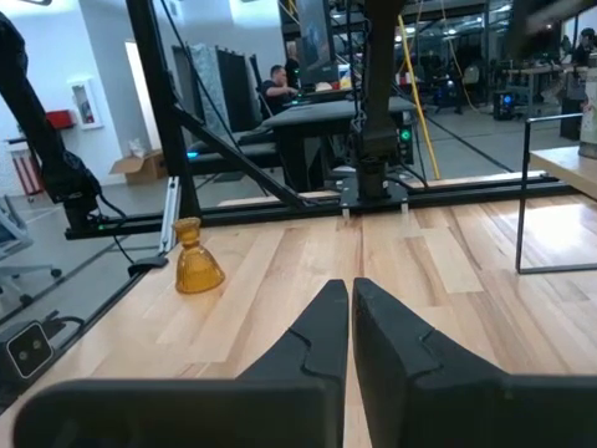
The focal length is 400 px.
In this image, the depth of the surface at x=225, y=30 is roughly 4760 millimetres.
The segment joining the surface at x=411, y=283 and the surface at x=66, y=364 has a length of 397 millimetres.
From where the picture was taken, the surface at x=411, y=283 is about 488 millimetres away.
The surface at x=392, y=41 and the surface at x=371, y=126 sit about 137 millimetres from each other.
